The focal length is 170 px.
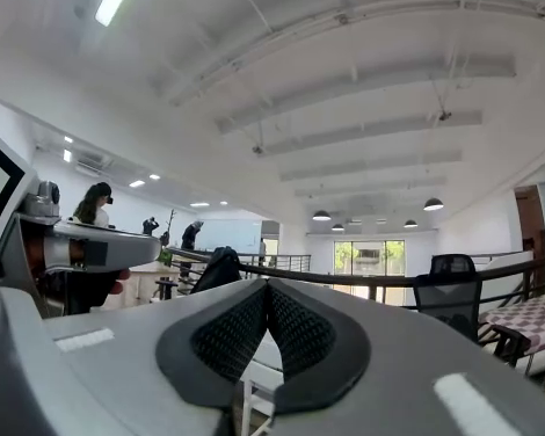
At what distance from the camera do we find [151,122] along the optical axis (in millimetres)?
2244

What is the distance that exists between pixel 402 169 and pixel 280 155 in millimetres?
3199

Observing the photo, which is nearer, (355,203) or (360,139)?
(360,139)

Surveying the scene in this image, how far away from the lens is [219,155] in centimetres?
345.7

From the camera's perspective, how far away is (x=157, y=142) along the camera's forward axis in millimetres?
2393

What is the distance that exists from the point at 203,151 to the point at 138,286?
2.684 meters

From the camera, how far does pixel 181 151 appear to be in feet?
9.140

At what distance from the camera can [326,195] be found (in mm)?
5460

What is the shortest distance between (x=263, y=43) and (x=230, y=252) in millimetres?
2294

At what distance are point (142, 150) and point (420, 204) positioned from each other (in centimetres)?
752.5

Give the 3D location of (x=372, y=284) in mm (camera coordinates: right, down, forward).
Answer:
(763, 529, 1232)

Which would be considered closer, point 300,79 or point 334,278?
point 334,278

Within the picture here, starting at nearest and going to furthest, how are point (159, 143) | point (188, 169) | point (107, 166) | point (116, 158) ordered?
1. point (116, 158)
2. point (159, 143)
3. point (188, 169)
4. point (107, 166)

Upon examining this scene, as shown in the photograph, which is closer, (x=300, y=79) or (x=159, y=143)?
(x=300, y=79)

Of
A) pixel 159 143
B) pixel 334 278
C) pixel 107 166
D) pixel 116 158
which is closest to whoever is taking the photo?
pixel 334 278

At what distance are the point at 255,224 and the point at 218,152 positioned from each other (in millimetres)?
3010

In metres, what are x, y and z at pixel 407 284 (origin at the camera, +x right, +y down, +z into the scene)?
(0.963, 0.509, 1.072)

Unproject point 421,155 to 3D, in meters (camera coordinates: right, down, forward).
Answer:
(3.572, -1.347, 3.262)

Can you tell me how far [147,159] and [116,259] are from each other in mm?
3039

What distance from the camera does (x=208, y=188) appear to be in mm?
3339

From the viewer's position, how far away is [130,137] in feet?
6.660

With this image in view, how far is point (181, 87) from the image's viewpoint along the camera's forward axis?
6.477 ft

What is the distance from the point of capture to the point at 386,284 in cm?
116.8
